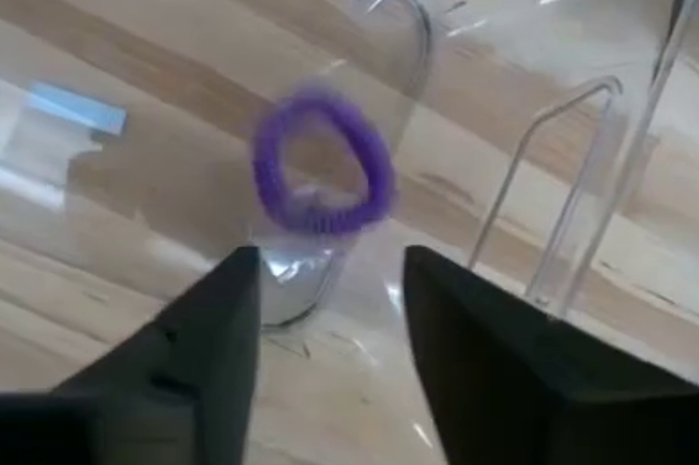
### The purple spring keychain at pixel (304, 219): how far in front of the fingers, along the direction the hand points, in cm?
~10.9 centimeters

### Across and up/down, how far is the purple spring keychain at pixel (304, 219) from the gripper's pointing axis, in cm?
left: 0.3 centimeters; down: 4.1 centimeters

